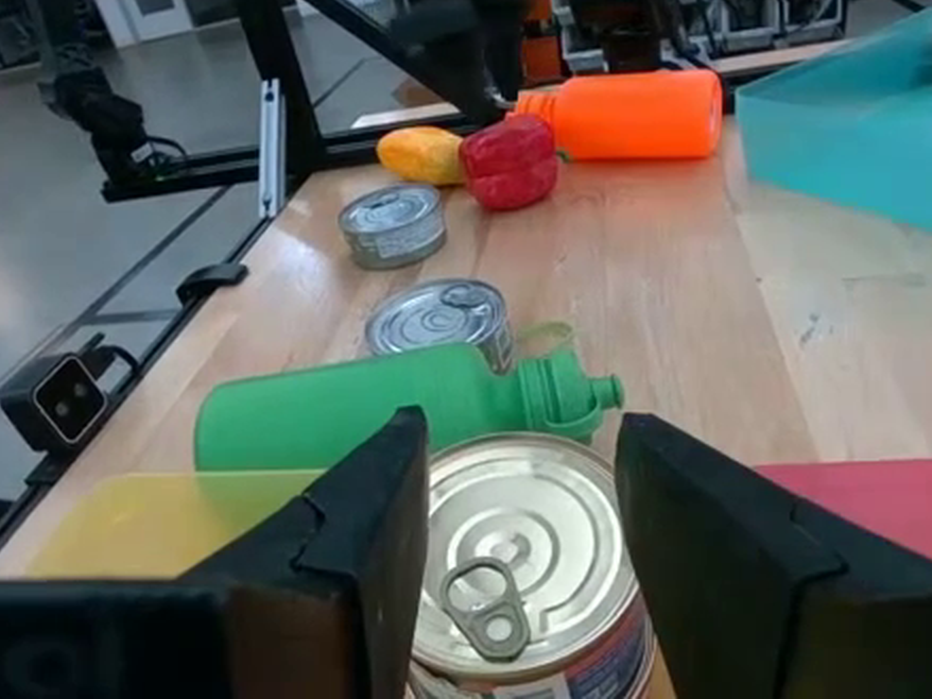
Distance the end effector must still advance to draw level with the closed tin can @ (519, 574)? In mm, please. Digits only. 60
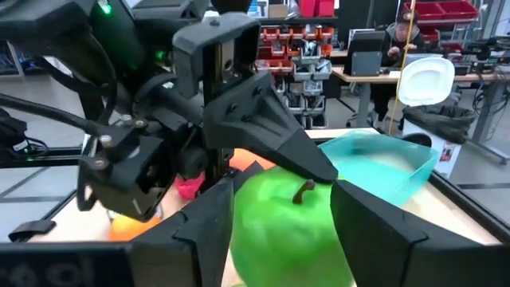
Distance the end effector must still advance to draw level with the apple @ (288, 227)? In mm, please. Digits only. 6
